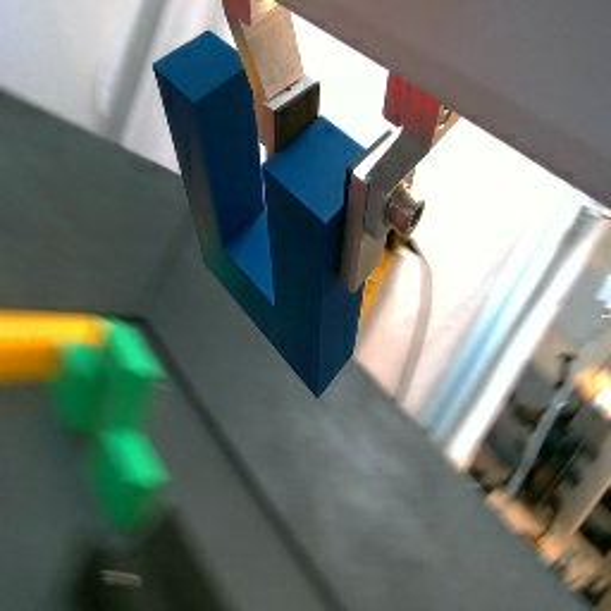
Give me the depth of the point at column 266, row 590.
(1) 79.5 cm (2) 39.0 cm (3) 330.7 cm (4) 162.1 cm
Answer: 2
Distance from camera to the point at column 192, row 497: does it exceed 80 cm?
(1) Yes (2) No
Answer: 2
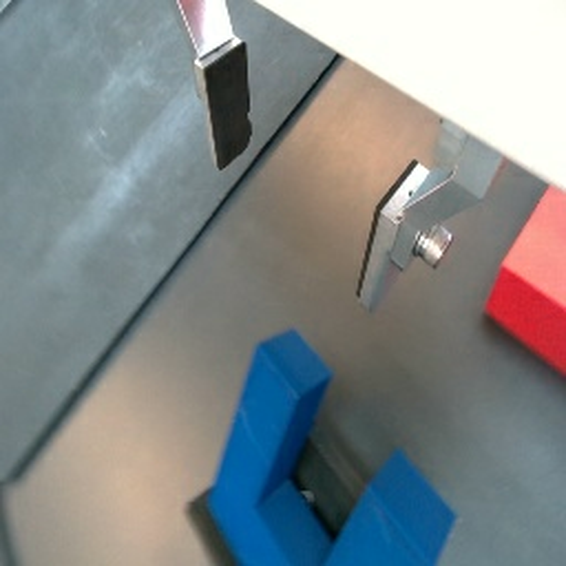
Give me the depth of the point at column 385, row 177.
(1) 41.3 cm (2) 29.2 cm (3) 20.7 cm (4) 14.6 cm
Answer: 2
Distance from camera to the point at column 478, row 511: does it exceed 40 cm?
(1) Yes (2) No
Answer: 2
